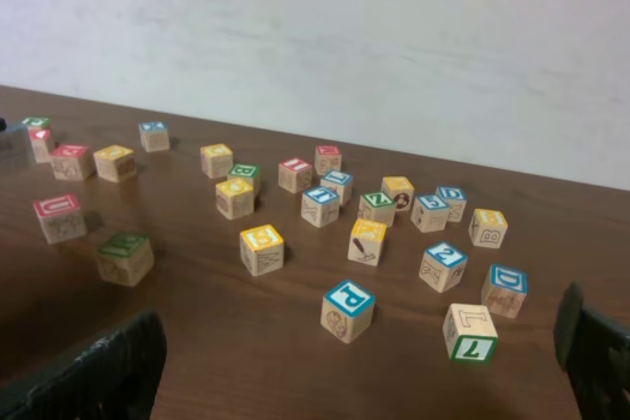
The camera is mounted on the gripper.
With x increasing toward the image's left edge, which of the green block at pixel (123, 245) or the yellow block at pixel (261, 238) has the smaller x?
the yellow block
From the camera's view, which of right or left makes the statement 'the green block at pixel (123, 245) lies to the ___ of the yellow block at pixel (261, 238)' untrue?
right
